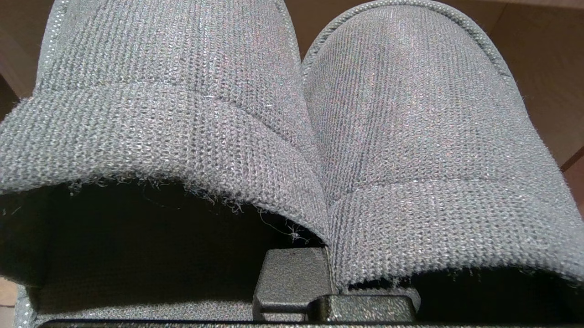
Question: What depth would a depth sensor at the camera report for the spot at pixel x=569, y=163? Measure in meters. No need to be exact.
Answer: 0.62 meters

